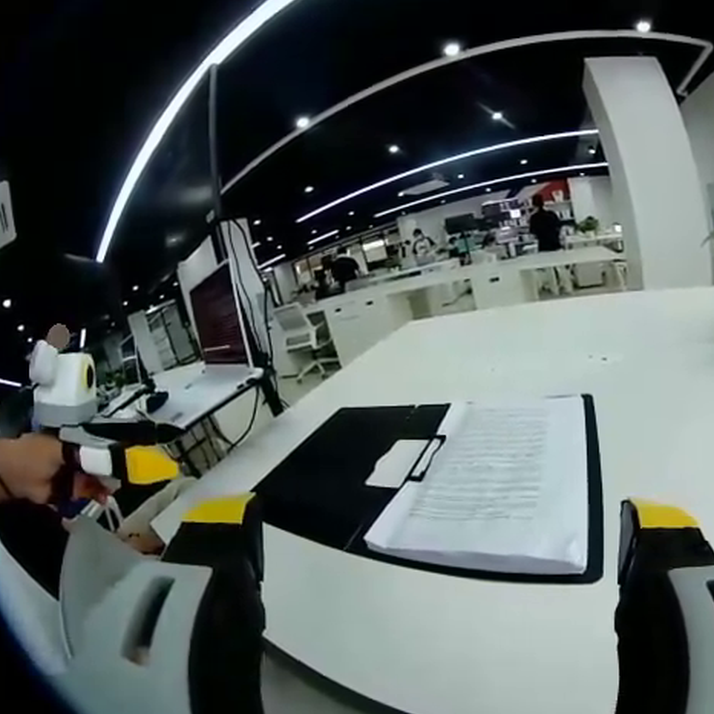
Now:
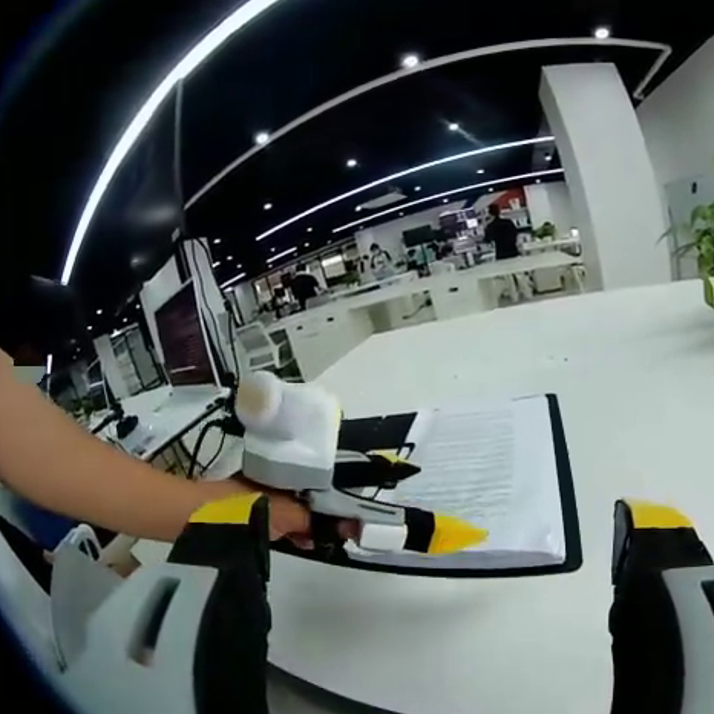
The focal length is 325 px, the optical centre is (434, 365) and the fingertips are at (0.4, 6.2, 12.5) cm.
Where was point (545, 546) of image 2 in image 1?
[567, 555]
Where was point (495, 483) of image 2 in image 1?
[523, 484]
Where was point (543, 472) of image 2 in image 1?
[572, 476]
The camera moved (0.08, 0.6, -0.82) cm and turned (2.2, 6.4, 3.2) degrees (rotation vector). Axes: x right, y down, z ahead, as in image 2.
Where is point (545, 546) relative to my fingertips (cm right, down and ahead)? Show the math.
Match in image 1: (567, 555)
Lens distortion: too large to triangulate
Depth by eye ≈ 23.2 cm
Right of the camera ≈ 9.4 cm
Down from the camera ≈ 15.4 cm
From the fingertips = (right, down, depth) - fingertips = (9.4, 15.4, 23.2) - (0.4, 6.2, 12.5) = (9.0, 9.2, 10.7) cm
Between the fingers? no
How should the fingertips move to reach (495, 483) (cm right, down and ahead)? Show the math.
Match in image 1: (523, 484)
Lens distortion: small
With the camera's turn undone = (523, 484) rotated by (-2.2, -6.4, -3.2) degrees = (493, 491)
Shift in y = 491 - 483 = 8 px, too small to triangulate
Depth by eye ≈ 33.0 cm
Right of the camera ≈ 6.5 cm
Down from the camera ≈ 12.8 cm
From the fingertips = (right, down, depth) - fingertips = (6.5, 12.8, 33.0) - (0.4, 6.2, 12.5) = (6.1, 6.6, 20.5) cm
Between the fingers? no
